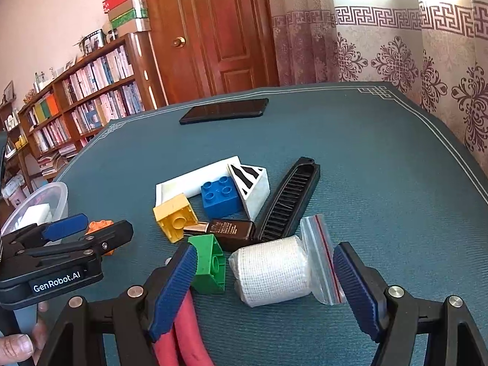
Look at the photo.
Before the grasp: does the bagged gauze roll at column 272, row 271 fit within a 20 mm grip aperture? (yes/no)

No.

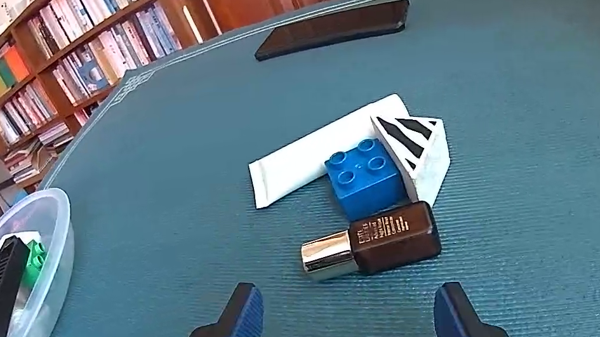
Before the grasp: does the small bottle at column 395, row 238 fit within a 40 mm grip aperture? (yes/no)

Yes.

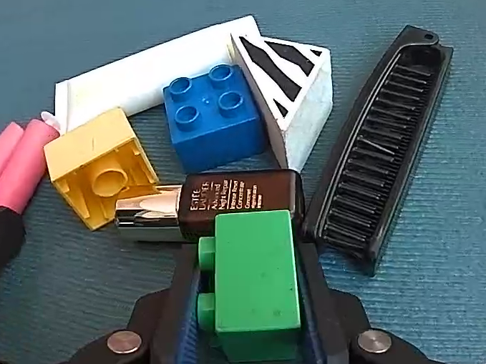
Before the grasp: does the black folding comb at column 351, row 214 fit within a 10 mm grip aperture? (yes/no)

No.

